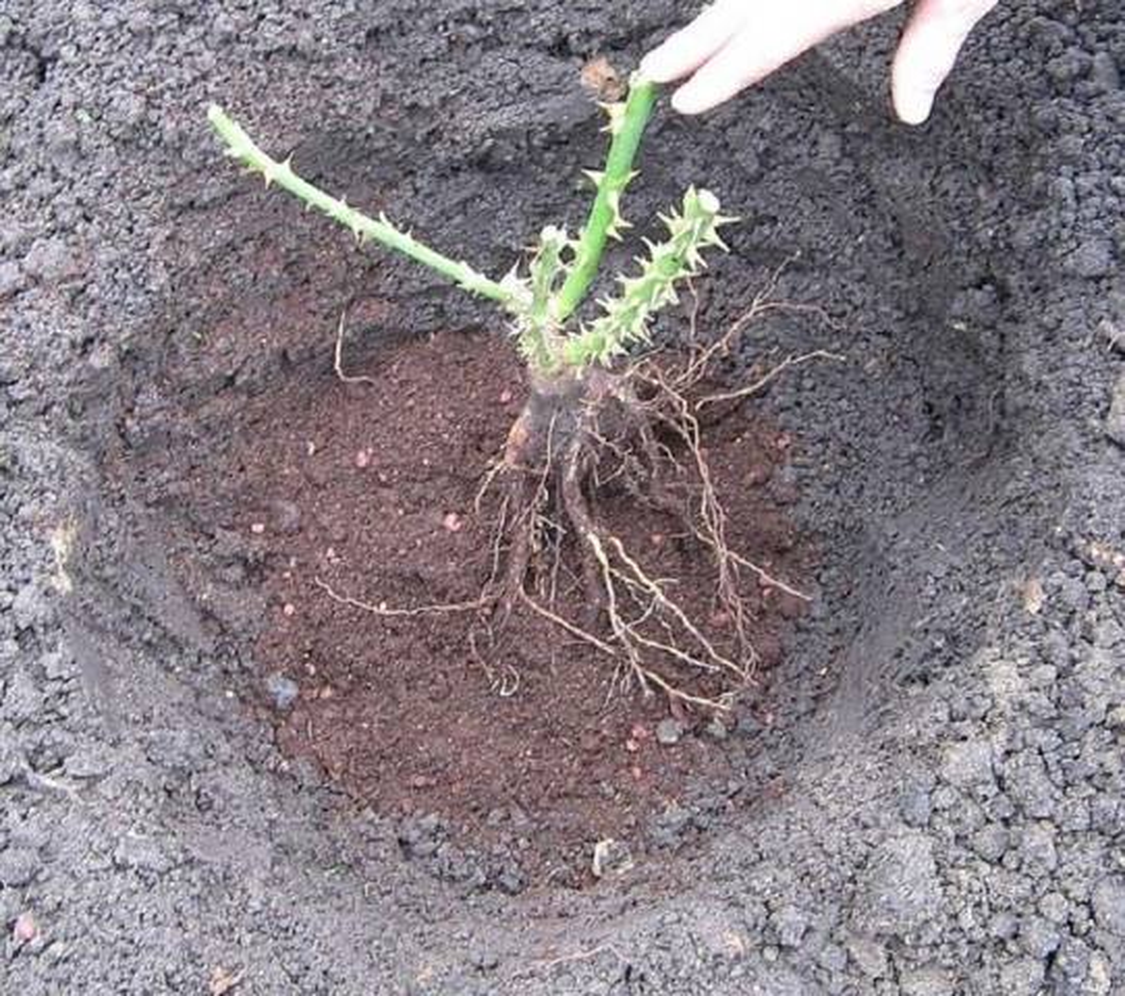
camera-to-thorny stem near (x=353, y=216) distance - 1.16 m
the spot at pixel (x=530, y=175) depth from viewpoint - 1.44 m
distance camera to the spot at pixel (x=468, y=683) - 1.38 m
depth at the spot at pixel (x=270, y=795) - 1.30 m
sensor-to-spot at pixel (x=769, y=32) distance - 1.09 m
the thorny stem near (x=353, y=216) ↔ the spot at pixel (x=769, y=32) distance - 0.25 m
